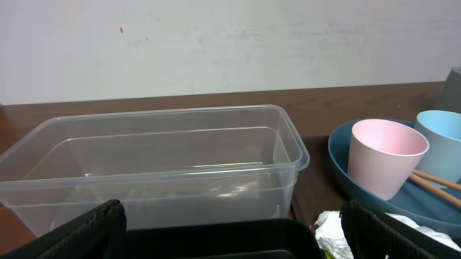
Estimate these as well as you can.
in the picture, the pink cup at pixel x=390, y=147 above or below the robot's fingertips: above
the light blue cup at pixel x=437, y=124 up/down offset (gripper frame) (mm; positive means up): -58
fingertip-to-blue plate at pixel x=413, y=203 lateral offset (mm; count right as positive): +226
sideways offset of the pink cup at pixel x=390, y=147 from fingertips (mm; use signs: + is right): +199
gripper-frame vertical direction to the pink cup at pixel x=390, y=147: down
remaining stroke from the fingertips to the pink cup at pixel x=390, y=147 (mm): 183
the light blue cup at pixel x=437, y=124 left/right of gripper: right
